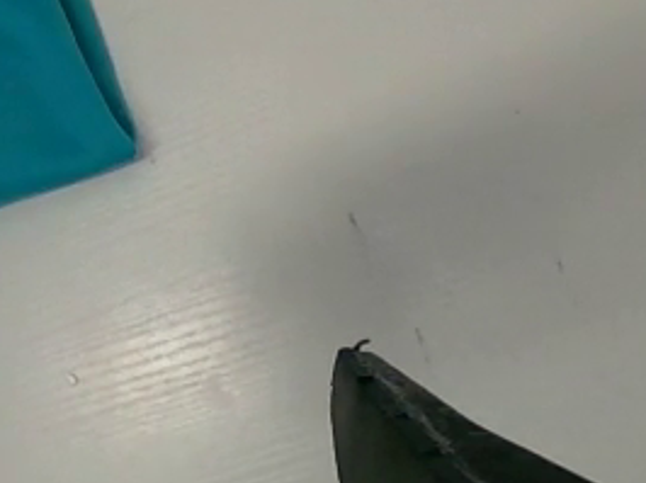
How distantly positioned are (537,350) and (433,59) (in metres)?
0.129

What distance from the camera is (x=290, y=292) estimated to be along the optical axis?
1.365 ft

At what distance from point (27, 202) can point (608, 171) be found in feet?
0.812

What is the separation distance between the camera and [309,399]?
415mm

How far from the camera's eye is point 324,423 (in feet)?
1.361

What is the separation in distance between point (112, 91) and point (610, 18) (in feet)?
0.687

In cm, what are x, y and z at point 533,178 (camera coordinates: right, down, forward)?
(8.4, -2.6, 41.5)

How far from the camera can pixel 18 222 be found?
0.418 m

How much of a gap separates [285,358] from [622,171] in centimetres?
15.8

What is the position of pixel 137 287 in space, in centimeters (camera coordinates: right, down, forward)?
(-8.3, 2.0, 41.7)

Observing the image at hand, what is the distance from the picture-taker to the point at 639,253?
0.414 meters

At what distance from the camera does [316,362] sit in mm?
415

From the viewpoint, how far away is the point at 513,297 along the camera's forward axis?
16.32 inches

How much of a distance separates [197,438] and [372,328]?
90mm

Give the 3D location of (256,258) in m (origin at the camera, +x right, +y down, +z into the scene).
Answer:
(-0.030, 0.007, 0.416)

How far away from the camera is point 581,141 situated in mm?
415

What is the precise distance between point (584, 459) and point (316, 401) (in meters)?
0.111

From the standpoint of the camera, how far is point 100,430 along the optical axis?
41.6 centimetres
